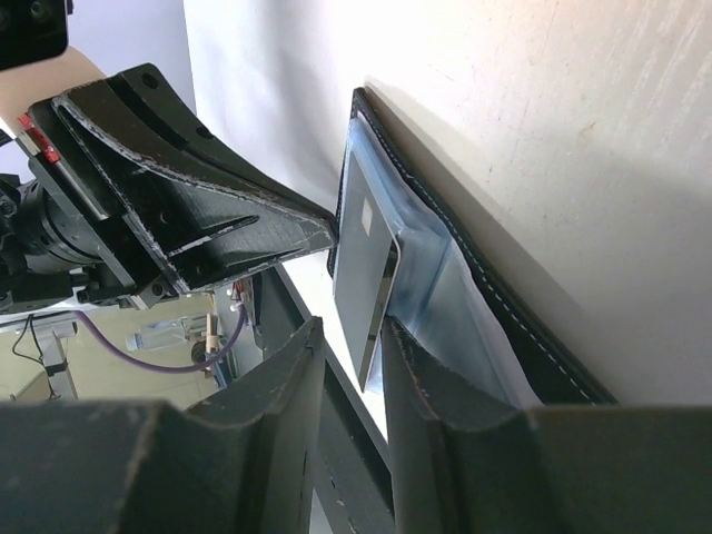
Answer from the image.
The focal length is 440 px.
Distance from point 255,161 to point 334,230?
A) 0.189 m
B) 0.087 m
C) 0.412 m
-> A
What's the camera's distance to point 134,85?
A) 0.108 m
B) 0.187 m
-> B
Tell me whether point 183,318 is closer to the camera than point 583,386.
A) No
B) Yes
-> A
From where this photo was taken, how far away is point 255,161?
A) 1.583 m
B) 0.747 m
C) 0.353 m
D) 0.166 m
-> C
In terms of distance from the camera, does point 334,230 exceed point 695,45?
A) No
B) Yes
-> B
